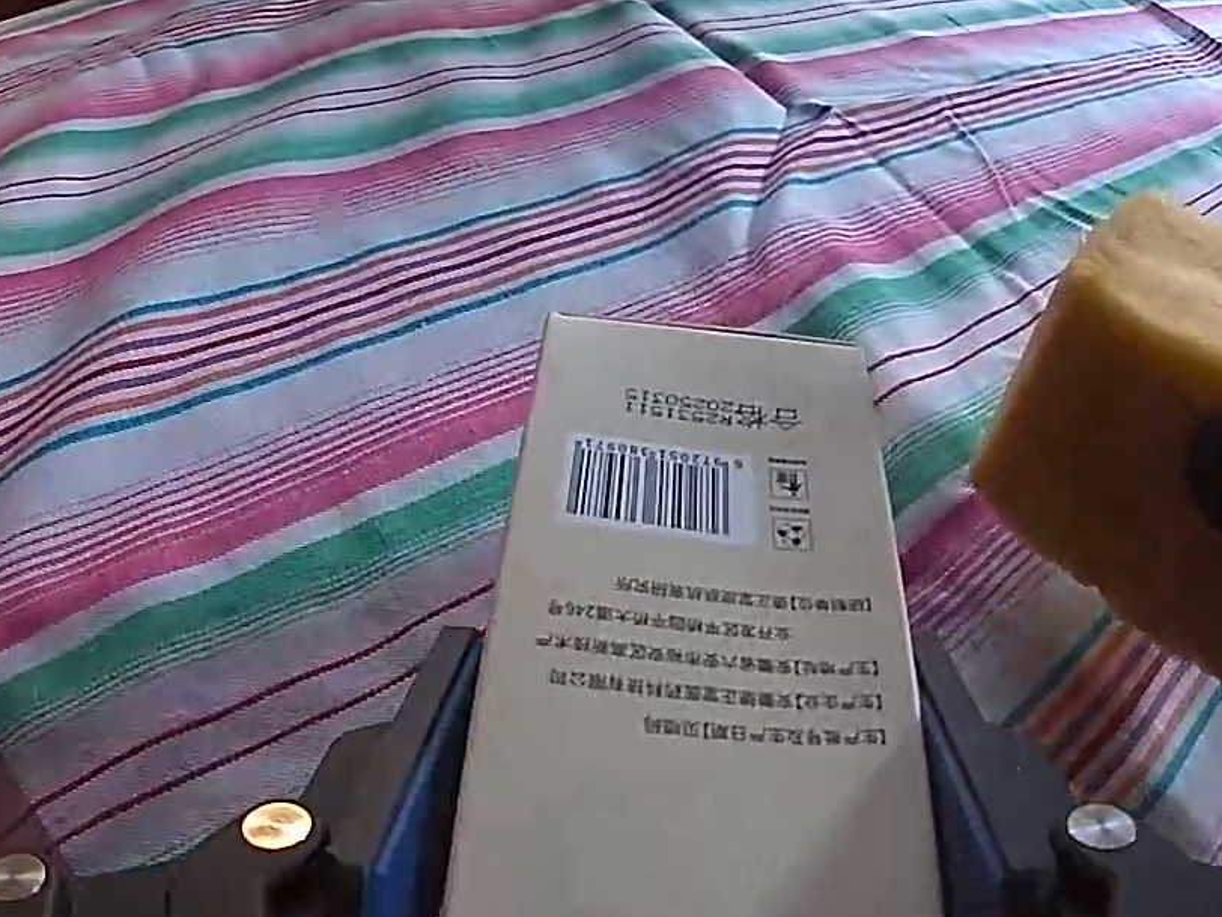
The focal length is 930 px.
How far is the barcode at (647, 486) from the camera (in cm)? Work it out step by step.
True size ≈ 2.4 cm
Edge pixels: (564, 475), (751, 501)
Size in pixels = √((751 - 564)² + (501 - 475)²) = 189 px
Distance from the camera = focal length × true size / size in pixels = 930 × 2.4 / 189 = 11.8 cm
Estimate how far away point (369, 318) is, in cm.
20.7
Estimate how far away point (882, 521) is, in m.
0.118
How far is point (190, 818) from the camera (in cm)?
12.0
